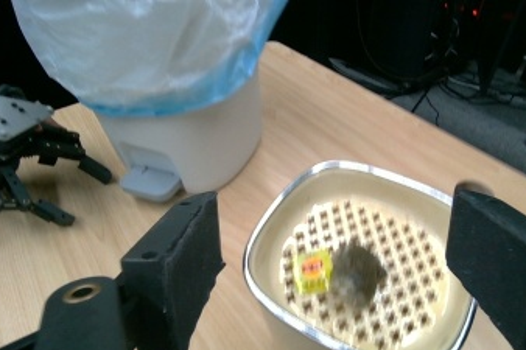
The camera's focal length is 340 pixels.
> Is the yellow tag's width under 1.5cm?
No.
